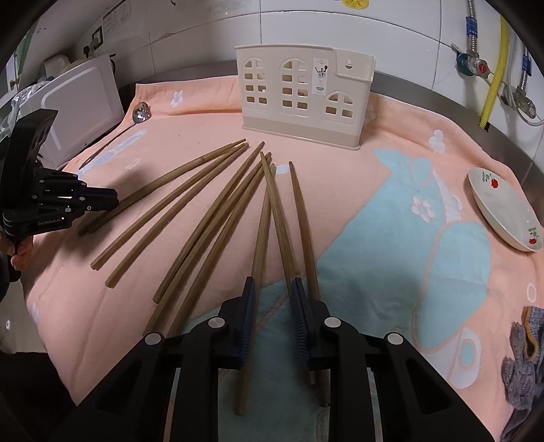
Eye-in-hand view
the spot at (x=226, y=355) z distance from camera - 6.4 cm
depth reading for the spot at (x=295, y=344) - 11.6 cm
larger camera distance the spot at (x=181, y=70) or the spot at (x=400, y=262) - The spot at (x=181, y=70)
